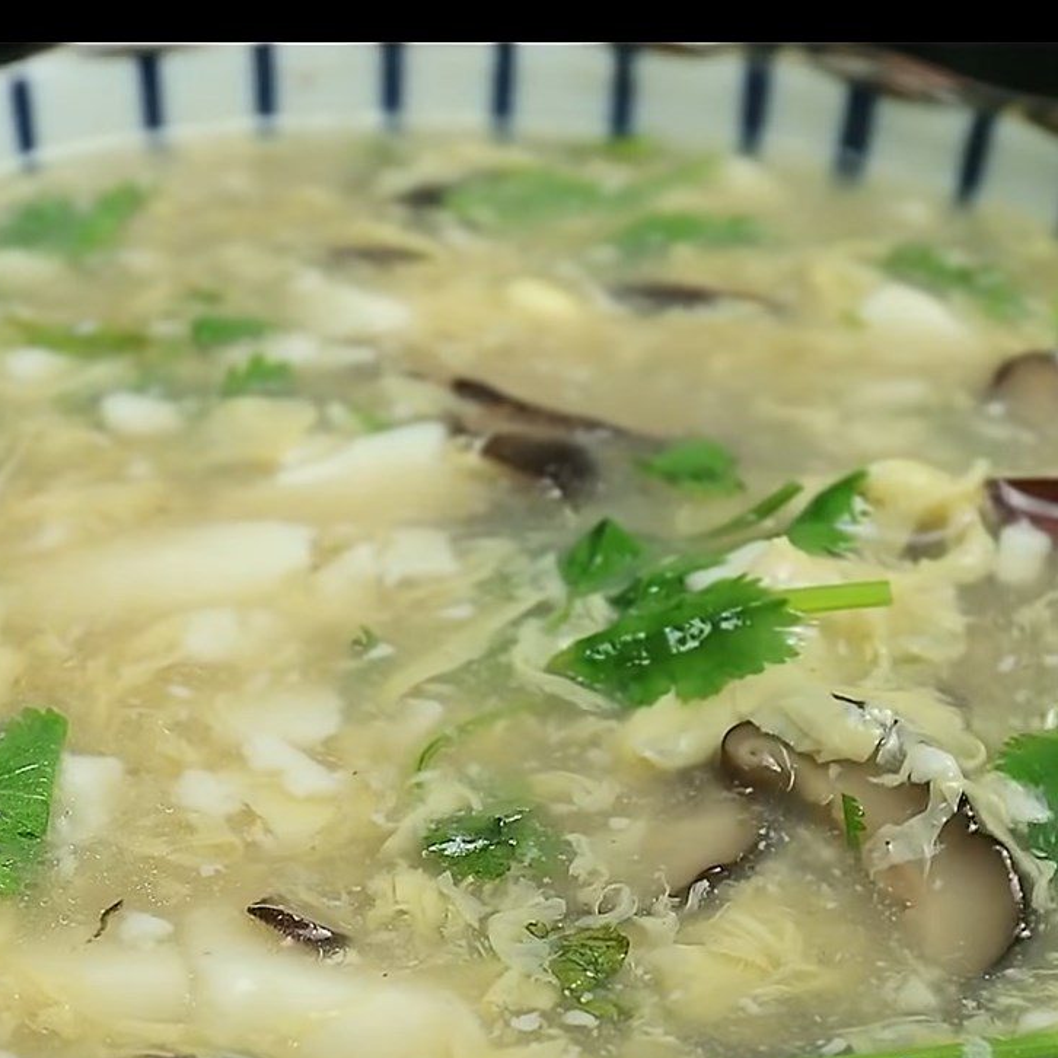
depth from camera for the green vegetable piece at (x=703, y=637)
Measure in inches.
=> 12.3
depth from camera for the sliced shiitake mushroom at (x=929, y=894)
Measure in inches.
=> 11.3
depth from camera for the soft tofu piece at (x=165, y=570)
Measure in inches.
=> 13.1
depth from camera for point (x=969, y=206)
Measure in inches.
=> 16.9
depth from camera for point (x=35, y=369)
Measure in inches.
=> 14.7
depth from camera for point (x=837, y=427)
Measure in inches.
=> 14.5
